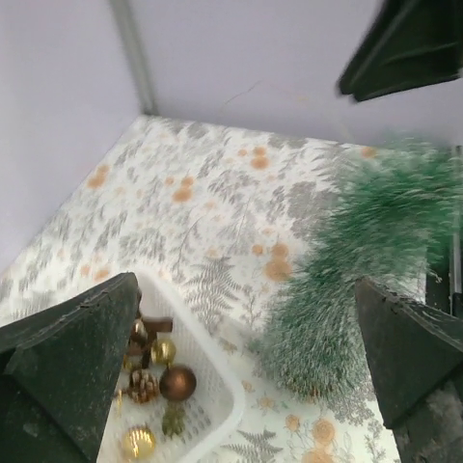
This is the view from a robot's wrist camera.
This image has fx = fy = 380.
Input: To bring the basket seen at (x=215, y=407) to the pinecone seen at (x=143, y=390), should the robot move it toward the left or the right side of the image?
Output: Left.
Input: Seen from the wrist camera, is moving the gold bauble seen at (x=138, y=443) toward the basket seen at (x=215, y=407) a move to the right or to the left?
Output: Right.
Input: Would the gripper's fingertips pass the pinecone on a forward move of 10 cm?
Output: Yep.
